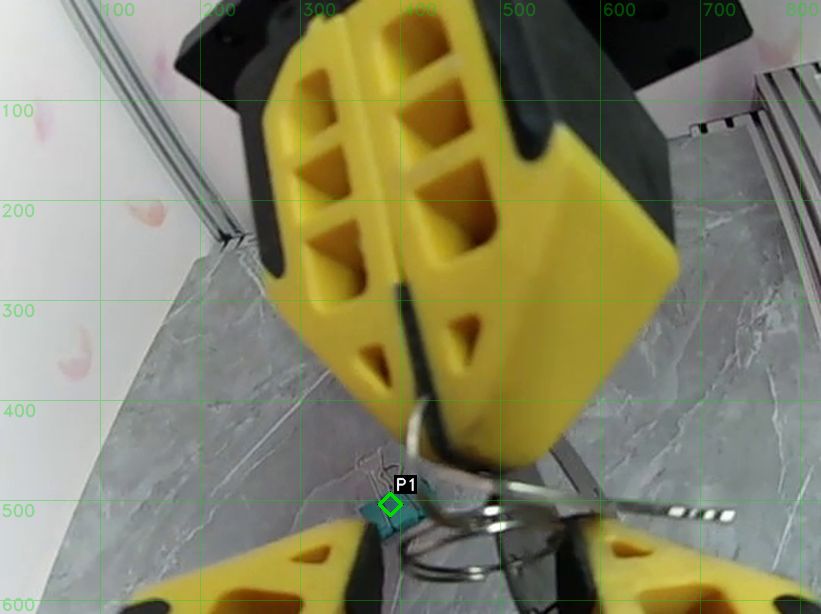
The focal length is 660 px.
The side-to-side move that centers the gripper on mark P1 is 6.1 cm left.
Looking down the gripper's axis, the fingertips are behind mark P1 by 22.3 cm.
